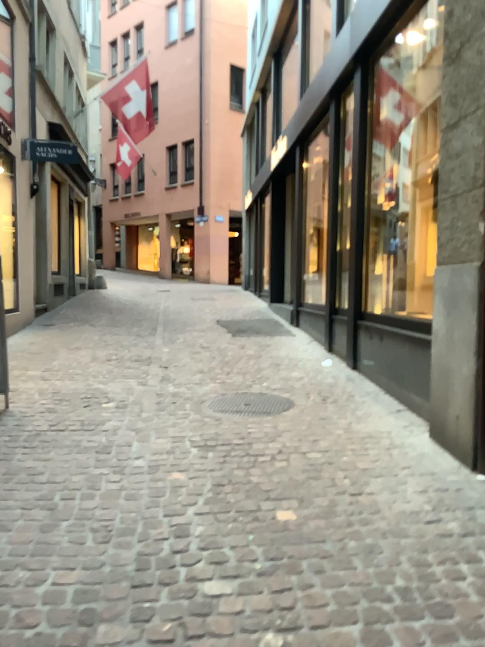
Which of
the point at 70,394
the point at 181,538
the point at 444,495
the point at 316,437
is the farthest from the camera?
the point at 70,394

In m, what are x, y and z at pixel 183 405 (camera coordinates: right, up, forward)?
(-0.46, -0.64, 4.46)

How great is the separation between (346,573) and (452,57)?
9.03ft

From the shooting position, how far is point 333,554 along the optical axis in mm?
2325

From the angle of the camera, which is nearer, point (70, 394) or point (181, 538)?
point (181, 538)

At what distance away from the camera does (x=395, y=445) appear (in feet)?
11.7

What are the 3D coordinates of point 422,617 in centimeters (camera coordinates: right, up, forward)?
(60, -98, 192)

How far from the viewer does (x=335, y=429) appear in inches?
153

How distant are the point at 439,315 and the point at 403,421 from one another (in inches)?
37.1

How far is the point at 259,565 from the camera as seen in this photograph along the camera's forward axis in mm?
2249

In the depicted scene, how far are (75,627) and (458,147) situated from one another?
3032 millimetres

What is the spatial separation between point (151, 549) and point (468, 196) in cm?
253

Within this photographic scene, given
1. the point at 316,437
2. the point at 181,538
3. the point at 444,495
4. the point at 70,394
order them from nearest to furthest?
the point at 181,538
the point at 444,495
the point at 316,437
the point at 70,394

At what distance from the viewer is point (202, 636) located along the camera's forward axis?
1868 mm

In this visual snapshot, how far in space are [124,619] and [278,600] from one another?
0.54m

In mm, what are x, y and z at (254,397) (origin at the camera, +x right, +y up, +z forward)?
(98, -605, 4678)

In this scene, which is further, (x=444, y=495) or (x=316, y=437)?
(x=316, y=437)

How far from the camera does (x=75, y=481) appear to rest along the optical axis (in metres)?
3.02

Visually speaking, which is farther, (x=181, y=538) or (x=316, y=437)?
(x=316, y=437)

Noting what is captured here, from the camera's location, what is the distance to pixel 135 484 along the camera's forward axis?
3.00m

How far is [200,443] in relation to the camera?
3.64 m

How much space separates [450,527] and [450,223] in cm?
175

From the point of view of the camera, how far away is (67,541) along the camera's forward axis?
7.96 feet
